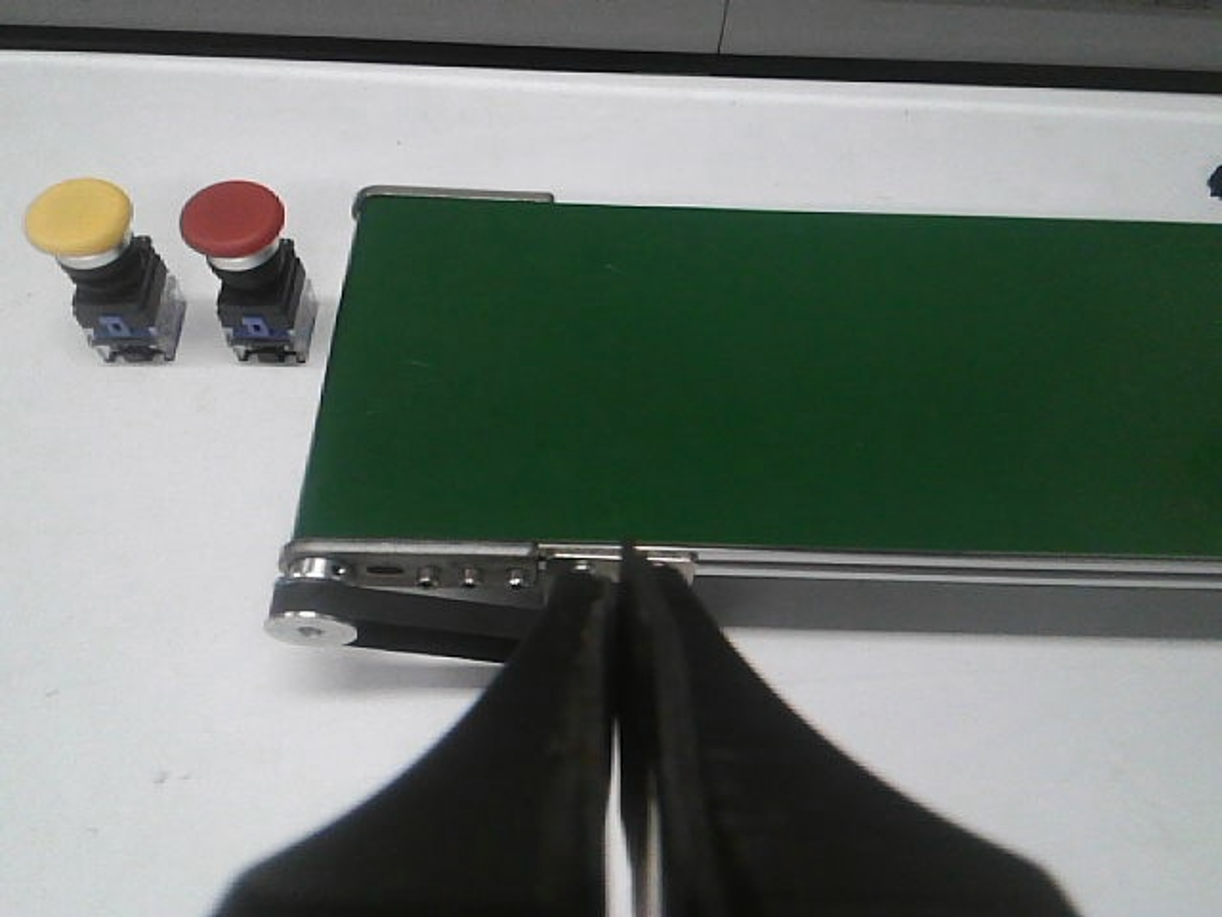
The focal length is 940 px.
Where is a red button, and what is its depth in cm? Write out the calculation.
Location: (235, 218)
Endpoints: (182, 218), (283, 218)
Span in the image = 283 - 182 = 101 px
Real span ≈ 3.7 cm
Depth = focal length · real span / span in the image = 940 · 3.7 / 101 = 34.4 cm
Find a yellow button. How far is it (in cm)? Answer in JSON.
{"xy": [79, 218], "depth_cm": 35.6}
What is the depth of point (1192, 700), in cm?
35.7
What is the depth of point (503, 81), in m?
0.522
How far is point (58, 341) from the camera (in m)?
0.417
